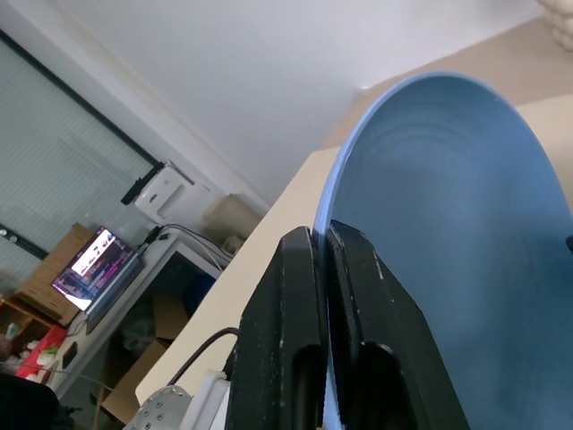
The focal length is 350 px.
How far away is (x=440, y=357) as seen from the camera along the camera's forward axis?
0.060 metres

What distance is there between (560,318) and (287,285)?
0.169 meters

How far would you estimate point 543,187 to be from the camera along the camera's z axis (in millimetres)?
177

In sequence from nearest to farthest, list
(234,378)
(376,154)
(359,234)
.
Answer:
1. (234,378)
2. (359,234)
3. (376,154)

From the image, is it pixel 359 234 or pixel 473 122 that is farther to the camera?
pixel 473 122

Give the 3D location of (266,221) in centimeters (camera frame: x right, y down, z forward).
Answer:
(-3.1, 1.4, 75.9)

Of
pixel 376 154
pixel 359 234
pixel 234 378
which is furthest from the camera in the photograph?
pixel 376 154

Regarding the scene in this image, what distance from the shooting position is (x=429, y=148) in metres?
0.154

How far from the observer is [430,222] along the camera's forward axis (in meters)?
0.158

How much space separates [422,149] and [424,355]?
4.42 inches

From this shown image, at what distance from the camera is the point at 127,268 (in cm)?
147.2

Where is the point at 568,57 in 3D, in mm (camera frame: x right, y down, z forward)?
(325, -177, 392)

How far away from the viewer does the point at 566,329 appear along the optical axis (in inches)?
6.45

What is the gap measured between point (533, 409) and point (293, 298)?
0.508 feet

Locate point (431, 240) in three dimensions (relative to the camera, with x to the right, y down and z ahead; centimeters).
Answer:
(6.8, 1.1, 15.8)

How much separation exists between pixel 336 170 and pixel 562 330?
5.95 inches

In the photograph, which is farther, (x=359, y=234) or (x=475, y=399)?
(x=475, y=399)

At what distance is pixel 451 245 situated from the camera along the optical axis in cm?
16.5

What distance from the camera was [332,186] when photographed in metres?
0.094

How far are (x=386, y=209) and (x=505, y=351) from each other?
95 millimetres

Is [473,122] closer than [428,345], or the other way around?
[428,345]

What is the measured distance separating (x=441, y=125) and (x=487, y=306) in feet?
0.294

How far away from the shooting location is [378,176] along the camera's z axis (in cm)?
13.7
